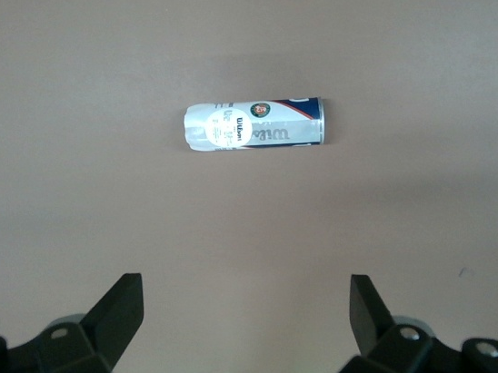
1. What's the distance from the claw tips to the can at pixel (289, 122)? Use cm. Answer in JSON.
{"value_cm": 37.9}
